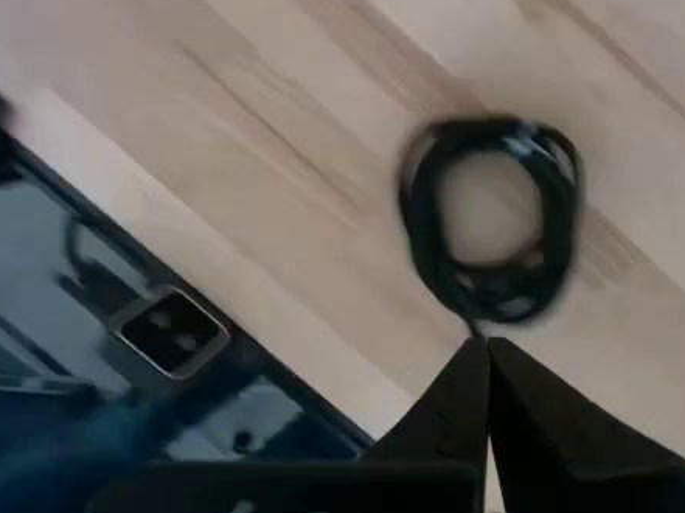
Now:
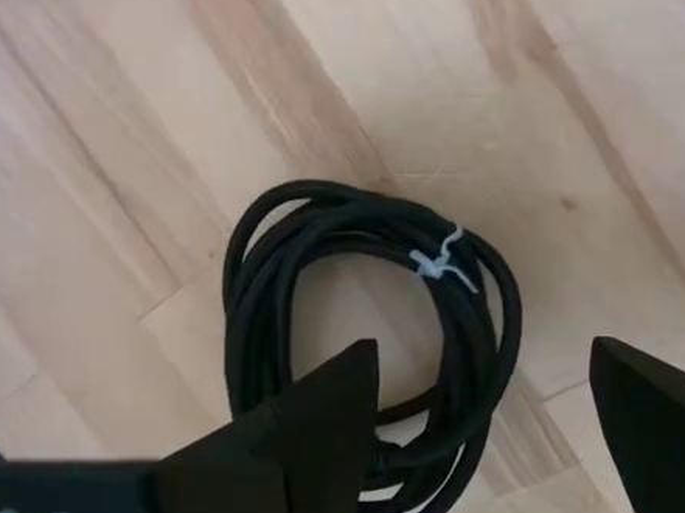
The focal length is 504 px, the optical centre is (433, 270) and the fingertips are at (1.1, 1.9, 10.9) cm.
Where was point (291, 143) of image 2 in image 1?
[410, 100]
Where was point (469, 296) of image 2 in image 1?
[549, 162]
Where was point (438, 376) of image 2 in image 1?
[538, 220]
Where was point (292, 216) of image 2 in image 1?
[431, 150]
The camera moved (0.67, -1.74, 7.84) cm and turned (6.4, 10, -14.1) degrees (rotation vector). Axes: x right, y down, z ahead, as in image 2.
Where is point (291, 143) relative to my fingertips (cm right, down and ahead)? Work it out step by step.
Match in image 1: (410, 100)
Lens distortion: small
Corrected for the turn = (410, 100) rotated by (-6.4, -10, 14.1) degrees = (358, 147)
Parallax in x = 358 - 291 = 67 px
Pixels from centre = 358 - 433 = -75 px
Depth = (focal length · move right - pixels from centre · move ahead) / parallax = (504 · 0.67 - (-75) · 7.84) / 67 = (337.68 - (-588)) / 67 = 925.68 / 67 = 13.8 cm
Right of the camera = (x - centre x) · depth / focal length = (291 - 433) · 13.8 / 504 = -3.9 cm
Down from the camera = (y - centre y) · depth / focal length = (143 - 270) · 13.8 / 504 = -3.5 cm
Offset = (right, down, depth) - fingertips = (-3.9, -3.5, 13.8) - (1.1, 1.9, 10.9) = (-5.0, -5.4, 2.9) cm
Is that point where the fingertips would close? no
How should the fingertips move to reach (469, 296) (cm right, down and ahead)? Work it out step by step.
Match in image 1: (549, 162)
Lens distortion: small
Corrected for the turn = (549, 162) rotated by (-6.4, -10, 14.1) degrees = (474, 241)
Parallax in y = 241 - 296 = -55 px
Pixels from centre = 241 - 270 = -29 px
Depth = (focal length · move down - pixels from centre · move ahead) / parallax = (504 · (-1.74) - (-29) · 7.84) / (-55) = (-876.96 - (-227.36)) / (-55) = -649.6 / (-55) = 11.8 cm
Right of the camera = (x - centre x) · depth / focal length = (469 - 433) · 11.8 / 504 = 0.8 cm
Down from the camera = (y - centre y) · depth / focal length = (296 - 270) · 11.8 / 504 = 0.6 cm
Offset = (right, down, depth) - fingertips = (0.8, 0.6, 11.8) - (1.1, 1.9, 10.9) = (-0.3, -1.3, 0.9) cm
Is that point where the fingertips would close? maybe
